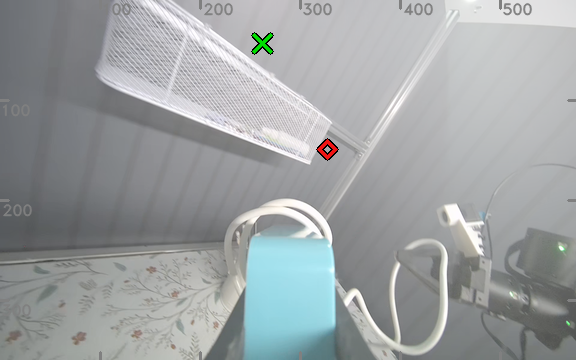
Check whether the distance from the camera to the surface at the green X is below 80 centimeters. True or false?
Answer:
True.
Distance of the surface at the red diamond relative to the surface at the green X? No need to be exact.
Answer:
About 38 centimeters.
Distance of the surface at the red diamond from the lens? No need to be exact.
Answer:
About 70 centimeters.
